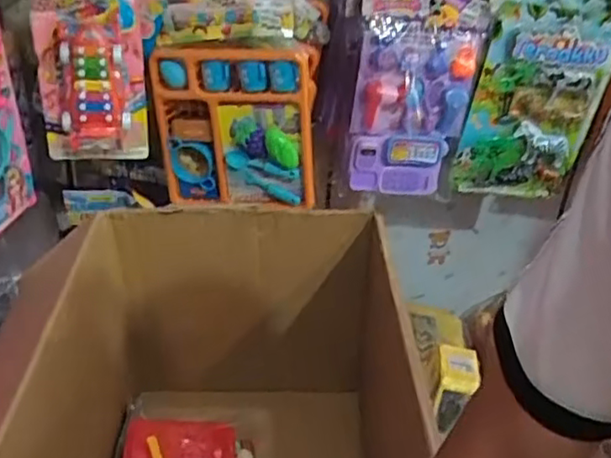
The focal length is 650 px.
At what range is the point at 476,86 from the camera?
111.3 centimetres

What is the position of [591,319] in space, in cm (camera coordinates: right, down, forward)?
(14.4, 4.6, 32.3)

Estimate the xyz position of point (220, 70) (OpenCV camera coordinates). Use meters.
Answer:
(-0.137, -0.257, 1.057)

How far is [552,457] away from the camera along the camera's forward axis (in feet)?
1.215

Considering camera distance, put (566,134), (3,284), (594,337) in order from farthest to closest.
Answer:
(566,134) > (3,284) > (594,337)

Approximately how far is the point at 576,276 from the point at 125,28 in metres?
0.878

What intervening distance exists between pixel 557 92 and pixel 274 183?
52.2 centimetres

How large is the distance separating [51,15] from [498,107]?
0.755m

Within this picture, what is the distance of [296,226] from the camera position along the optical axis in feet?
2.786

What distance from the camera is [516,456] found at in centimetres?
37.2

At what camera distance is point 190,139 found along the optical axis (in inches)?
44.38

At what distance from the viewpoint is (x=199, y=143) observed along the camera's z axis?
3.723 feet

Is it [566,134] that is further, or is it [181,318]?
[566,134]

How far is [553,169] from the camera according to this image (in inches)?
48.33

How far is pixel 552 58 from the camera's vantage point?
1.098 metres

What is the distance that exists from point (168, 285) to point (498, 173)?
690 millimetres

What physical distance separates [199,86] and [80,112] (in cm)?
19.4

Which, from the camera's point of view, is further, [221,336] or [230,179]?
[230,179]

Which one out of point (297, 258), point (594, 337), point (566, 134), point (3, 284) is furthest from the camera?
point (566, 134)

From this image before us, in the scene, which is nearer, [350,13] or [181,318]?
[181,318]

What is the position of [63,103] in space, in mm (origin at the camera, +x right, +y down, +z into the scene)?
(-368, -191, 999)

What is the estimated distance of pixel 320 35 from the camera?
1.180m

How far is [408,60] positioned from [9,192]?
659 mm
